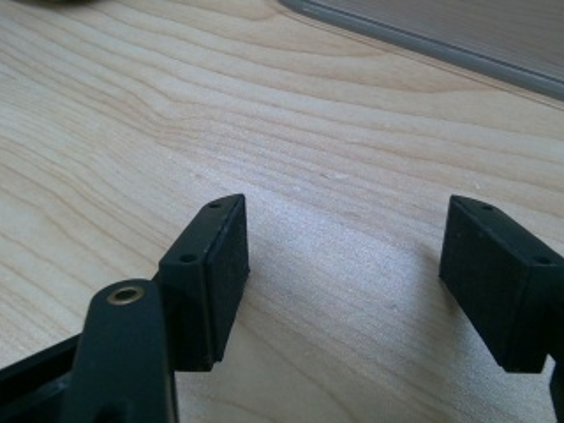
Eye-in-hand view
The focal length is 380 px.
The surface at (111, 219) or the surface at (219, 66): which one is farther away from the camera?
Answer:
The surface at (219, 66)
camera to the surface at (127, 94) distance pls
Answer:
5.8 inches
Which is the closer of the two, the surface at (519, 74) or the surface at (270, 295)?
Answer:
The surface at (270, 295)
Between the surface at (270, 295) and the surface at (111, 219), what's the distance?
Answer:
2.2 inches
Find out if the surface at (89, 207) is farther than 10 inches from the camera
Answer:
No
